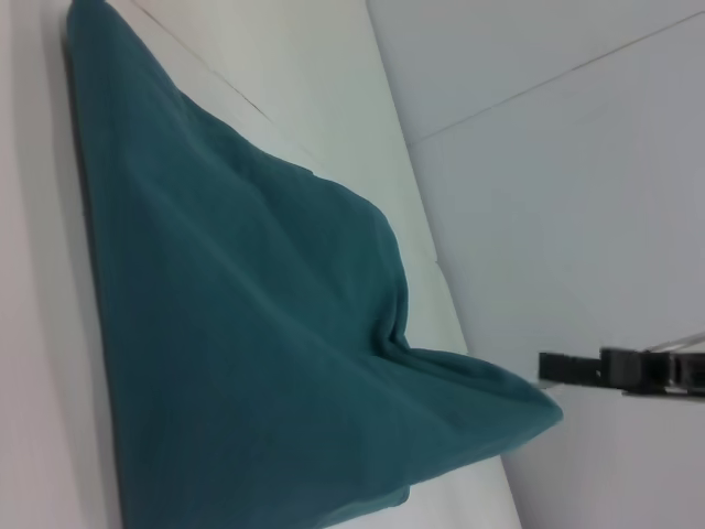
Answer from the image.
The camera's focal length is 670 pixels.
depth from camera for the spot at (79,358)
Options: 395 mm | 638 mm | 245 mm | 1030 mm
245 mm

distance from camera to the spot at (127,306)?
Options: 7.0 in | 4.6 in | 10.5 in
10.5 in

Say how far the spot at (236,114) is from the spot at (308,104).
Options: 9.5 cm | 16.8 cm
16.8 cm

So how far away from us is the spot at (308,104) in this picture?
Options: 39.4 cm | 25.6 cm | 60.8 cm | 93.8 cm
60.8 cm

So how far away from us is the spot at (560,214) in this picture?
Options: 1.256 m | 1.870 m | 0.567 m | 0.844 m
0.844 m

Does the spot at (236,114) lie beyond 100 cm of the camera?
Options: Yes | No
No

